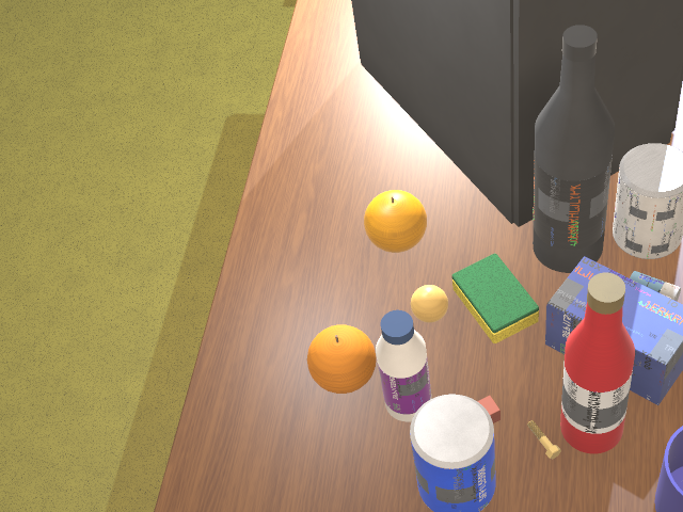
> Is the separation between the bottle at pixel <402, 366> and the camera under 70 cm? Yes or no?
no
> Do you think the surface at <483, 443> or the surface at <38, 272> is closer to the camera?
surface at <483, 443>
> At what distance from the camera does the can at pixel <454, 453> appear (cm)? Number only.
96.6
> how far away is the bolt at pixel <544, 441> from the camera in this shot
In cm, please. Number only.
107.3
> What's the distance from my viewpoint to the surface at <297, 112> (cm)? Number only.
140.3
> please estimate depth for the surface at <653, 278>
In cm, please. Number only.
115.4
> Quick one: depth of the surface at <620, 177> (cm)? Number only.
113.9
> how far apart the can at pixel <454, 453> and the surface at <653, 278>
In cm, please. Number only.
32.9
